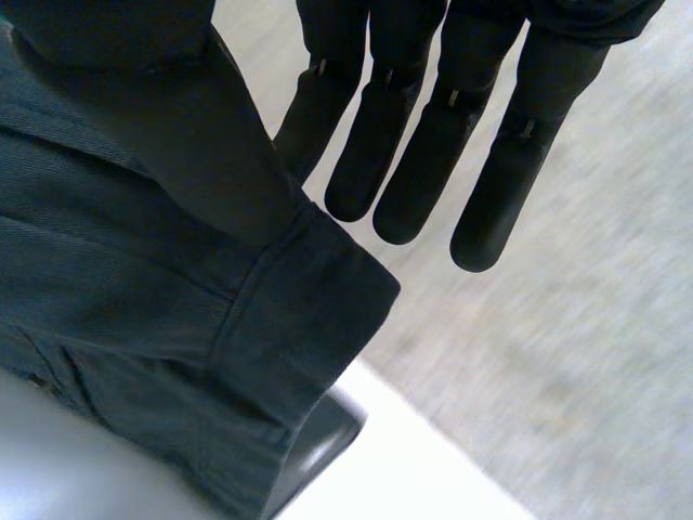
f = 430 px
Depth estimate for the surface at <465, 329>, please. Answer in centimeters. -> 59.1 centimeters
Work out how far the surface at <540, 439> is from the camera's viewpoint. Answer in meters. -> 0.562 meters
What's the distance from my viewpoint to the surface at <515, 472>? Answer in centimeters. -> 57.0 centimeters
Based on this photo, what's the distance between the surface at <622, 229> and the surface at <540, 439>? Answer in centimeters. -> 29.3 centimeters
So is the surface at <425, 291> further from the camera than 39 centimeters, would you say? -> Yes
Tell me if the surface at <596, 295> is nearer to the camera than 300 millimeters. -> No
